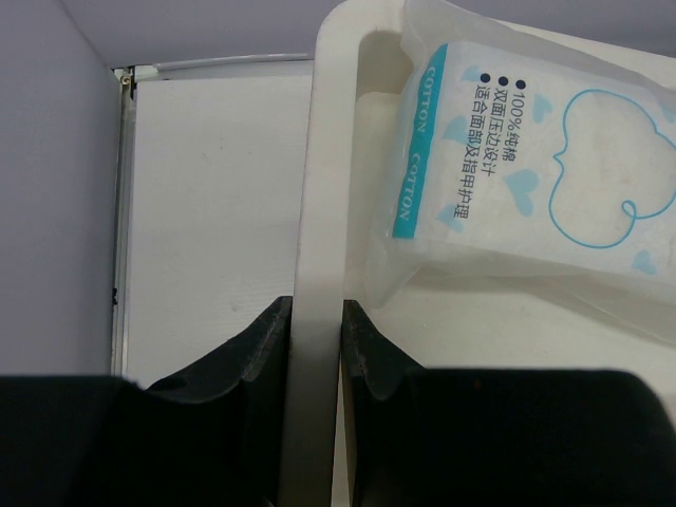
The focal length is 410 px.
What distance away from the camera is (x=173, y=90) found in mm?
452

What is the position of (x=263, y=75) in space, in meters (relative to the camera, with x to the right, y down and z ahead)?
(-0.079, -0.208, 0.462)

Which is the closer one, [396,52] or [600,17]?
[396,52]

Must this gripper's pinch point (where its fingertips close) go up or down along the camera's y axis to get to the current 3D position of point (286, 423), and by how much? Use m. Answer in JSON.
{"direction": "down", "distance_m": 0.027}

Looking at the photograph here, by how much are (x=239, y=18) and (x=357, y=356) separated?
42.2 cm

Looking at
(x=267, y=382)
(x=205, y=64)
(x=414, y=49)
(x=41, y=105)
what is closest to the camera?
(x=267, y=382)

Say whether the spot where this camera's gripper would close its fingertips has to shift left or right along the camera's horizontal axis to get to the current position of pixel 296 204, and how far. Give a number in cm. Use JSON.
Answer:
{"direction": "left", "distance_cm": 3.3}

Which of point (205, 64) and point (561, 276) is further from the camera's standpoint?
point (205, 64)

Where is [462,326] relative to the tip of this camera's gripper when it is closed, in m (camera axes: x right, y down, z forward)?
(0.053, 0.008, 0.004)

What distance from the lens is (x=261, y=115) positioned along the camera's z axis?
447mm

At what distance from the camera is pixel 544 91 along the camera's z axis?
0.398ft

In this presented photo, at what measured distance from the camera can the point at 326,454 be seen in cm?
10.9

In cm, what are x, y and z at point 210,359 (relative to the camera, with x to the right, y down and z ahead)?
(-2.7, 2.2, 9.0)

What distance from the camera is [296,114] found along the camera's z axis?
0.45m

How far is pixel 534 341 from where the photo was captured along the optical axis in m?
0.15

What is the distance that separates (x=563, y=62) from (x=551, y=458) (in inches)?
5.35

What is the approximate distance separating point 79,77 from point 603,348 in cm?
47.7

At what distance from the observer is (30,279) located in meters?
0.33

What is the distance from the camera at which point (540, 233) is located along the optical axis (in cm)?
11.9

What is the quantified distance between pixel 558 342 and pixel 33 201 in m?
0.38

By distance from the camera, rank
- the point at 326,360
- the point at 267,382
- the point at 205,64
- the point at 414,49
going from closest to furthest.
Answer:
the point at 267,382
the point at 326,360
the point at 414,49
the point at 205,64

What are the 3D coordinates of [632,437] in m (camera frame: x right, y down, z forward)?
(0.022, 0.013, 0.030)

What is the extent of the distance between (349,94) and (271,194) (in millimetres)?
305

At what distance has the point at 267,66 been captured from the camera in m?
0.47

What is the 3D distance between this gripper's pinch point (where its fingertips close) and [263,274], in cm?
26.9

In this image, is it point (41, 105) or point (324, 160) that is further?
point (41, 105)

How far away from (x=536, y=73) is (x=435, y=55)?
30mm
